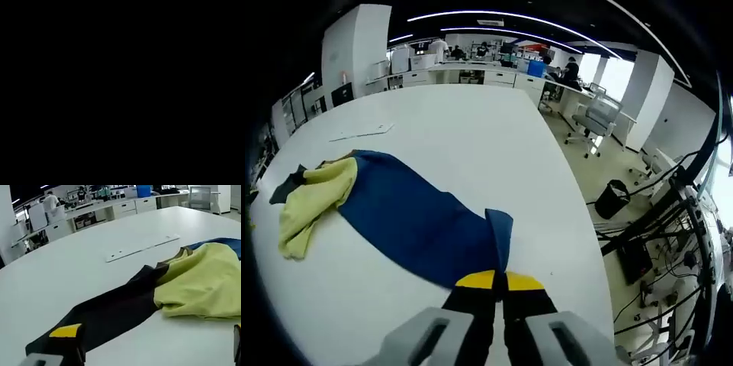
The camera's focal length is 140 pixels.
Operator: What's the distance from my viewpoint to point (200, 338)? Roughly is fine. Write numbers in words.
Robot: nineteen centimetres
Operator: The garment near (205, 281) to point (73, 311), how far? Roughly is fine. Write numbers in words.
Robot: thirty-one centimetres
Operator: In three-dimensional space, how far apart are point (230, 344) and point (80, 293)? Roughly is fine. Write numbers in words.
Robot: thirty-six centimetres
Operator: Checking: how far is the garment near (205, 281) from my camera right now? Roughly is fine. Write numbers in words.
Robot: twenty-eight centimetres
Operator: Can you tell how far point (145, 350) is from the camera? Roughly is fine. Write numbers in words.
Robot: twenty centimetres
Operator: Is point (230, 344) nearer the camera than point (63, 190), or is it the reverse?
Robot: point (230, 344)
